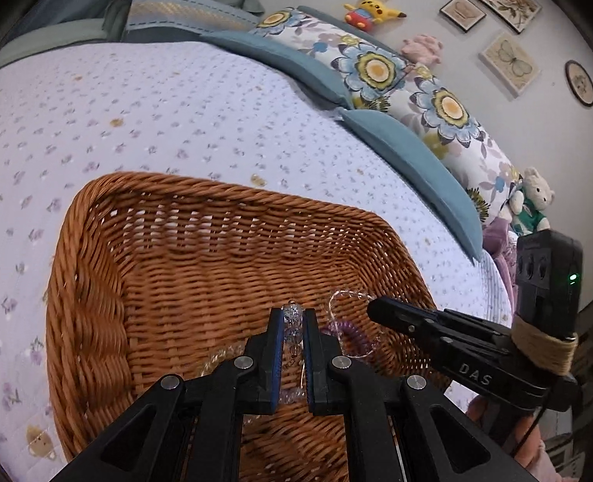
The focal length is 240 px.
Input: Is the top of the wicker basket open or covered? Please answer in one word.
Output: Open
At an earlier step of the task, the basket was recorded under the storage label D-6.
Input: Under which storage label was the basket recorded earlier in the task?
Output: Storage label D-6
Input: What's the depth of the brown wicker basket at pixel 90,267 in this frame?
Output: 8.5 centimeters
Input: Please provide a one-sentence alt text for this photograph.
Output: A black gripper reaches over beaded bracelets in a brown wicker basket on a floral bedspread.
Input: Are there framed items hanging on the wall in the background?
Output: Yes, there are.
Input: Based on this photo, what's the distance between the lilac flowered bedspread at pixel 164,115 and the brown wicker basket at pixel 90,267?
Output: 27.9 centimeters
